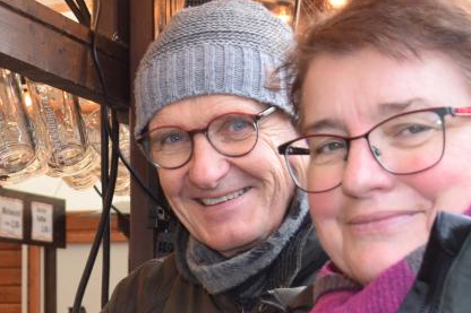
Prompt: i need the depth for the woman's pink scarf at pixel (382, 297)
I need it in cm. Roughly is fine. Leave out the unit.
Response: 131

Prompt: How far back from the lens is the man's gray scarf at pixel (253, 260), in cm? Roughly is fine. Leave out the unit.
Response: 170

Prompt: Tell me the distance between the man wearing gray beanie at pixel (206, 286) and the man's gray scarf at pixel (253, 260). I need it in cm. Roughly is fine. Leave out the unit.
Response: 6

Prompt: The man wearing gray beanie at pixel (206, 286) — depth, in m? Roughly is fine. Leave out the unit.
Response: 1.73

